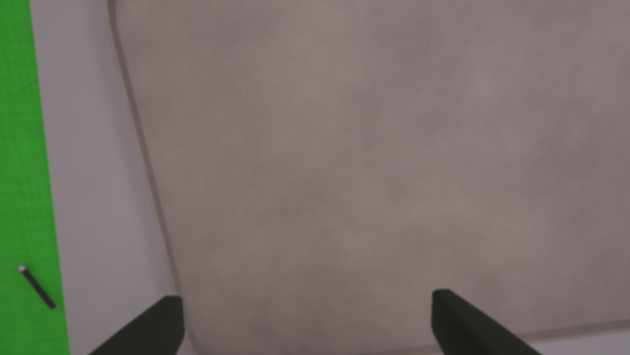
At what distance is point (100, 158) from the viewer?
0.702ft

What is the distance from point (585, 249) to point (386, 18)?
0.166 metres

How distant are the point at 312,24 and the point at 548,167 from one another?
0.469 ft

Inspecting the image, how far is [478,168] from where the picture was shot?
8.45 inches

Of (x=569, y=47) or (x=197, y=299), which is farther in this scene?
(x=197, y=299)

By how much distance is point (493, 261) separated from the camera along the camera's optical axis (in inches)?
8.94

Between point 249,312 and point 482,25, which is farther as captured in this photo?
point 249,312

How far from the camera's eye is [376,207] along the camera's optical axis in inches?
8.62

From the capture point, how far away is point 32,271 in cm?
23.2

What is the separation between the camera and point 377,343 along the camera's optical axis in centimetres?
23.9

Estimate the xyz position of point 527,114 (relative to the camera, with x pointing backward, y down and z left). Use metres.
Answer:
(-0.208, -0.032, -0.108)

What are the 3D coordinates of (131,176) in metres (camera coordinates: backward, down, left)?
(-0.216, -0.001, 0.098)

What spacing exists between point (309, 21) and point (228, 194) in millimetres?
97

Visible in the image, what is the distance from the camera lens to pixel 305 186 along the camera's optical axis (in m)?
0.216

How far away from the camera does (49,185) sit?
0.721 feet
